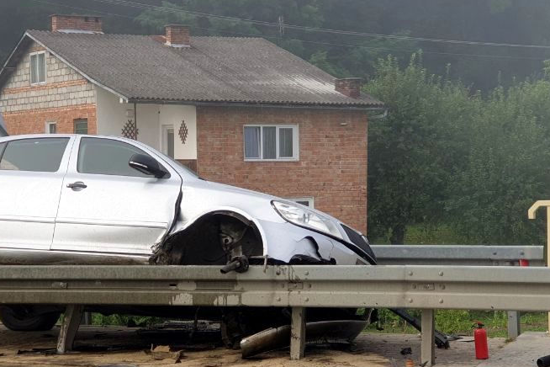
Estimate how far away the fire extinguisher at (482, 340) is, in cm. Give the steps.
Edges: (479, 321), (482, 360)
Real span ≈ 30.0 cm
Span in pixels = sqrt((482 - 479)^2 + (360 - 321)^2) = 39 px
Focal length ≈ 1180 px
Depth = focal length * real span / span in pixels = 1180 * 30.0 / 39 = 907.7 cm
